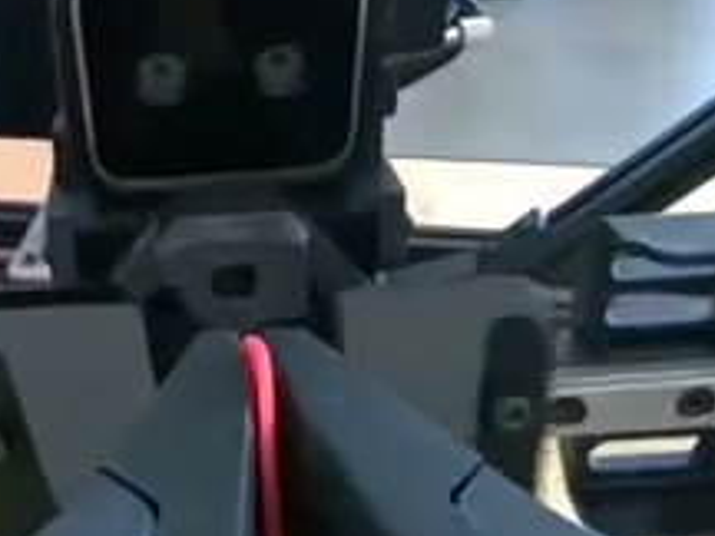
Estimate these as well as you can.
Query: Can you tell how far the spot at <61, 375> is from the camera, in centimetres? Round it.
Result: 14 cm
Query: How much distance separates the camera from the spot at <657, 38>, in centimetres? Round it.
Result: 289 cm
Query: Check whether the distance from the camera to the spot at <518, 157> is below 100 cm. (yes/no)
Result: No
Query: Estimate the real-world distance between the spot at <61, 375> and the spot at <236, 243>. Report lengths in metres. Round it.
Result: 0.04 m
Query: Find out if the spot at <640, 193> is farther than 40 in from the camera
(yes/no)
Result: No
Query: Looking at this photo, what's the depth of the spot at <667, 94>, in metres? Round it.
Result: 2.63 m
